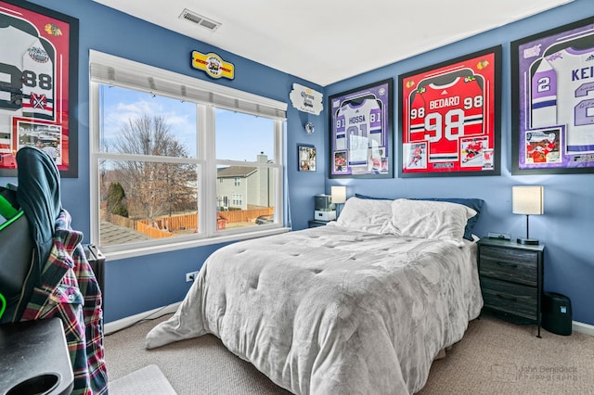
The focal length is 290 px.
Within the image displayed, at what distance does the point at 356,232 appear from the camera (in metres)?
2.92

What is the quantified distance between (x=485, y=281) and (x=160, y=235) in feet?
9.72

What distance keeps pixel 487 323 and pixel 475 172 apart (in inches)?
54.2

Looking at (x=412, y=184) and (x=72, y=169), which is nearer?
(x=72, y=169)

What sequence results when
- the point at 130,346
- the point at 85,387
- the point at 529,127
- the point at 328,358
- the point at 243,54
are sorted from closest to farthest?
1. the point at 85,387
2. the point at 328,358
3. the point at 130,346
4. the point at 529,127
5. the point at 243,54

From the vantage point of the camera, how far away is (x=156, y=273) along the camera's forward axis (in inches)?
103

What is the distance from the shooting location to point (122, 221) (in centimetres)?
255

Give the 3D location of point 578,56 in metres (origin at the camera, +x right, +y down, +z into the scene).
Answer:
(2.24, -1.13, 2.31)

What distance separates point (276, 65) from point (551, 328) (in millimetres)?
3652

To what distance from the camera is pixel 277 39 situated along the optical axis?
2887mm

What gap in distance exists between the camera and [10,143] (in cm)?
198

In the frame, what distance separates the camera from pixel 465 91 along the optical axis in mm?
2924

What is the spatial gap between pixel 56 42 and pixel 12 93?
0.49 m

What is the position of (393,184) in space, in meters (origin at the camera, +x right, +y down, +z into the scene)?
(1.16, -0.15, 3.51)

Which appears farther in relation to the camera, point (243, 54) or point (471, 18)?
point (243, 54)

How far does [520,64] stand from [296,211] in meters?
2.76

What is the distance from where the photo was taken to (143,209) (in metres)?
2.67

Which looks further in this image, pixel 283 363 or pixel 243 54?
pixel 243 54

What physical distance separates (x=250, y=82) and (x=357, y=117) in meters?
1.47

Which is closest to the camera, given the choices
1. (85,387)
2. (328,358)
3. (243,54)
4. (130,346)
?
(85,387)

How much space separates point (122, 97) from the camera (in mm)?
2521

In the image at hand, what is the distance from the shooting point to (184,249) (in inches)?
111

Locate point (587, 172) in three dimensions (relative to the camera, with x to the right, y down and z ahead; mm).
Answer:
(2286, -194, 2283)
